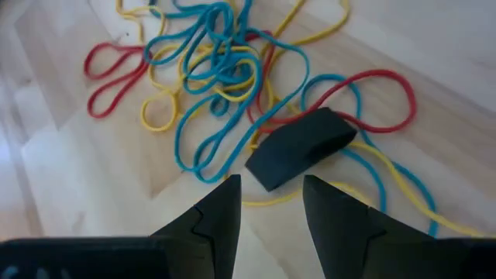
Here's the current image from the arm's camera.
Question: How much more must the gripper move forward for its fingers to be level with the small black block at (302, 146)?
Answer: 10mm.

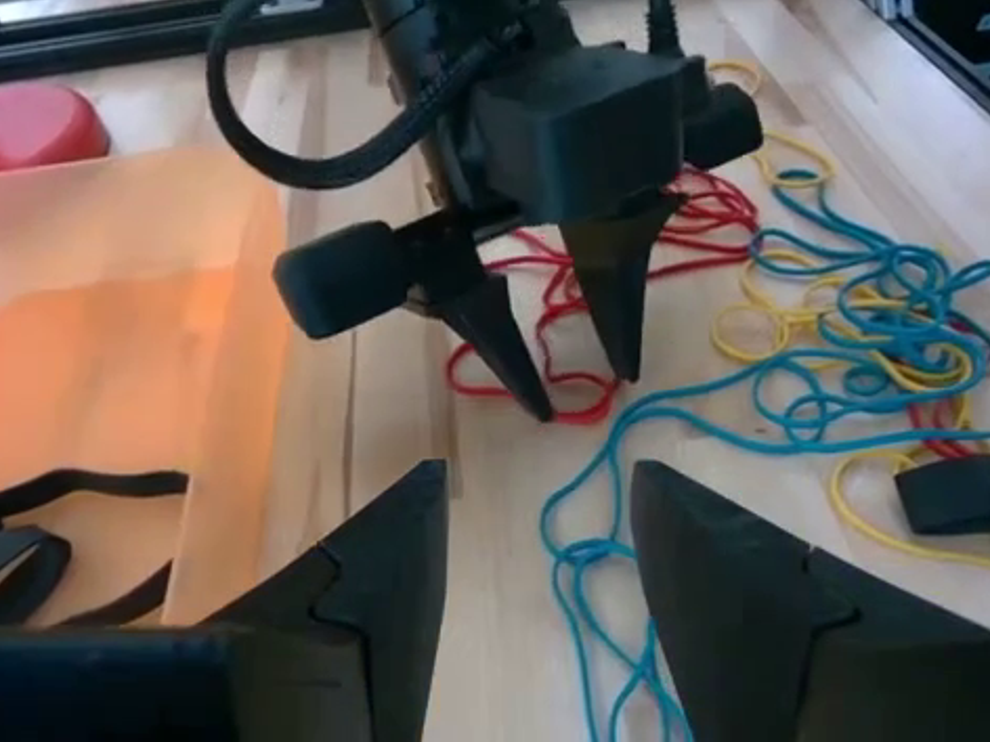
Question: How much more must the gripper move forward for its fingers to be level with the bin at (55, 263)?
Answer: 254mm.

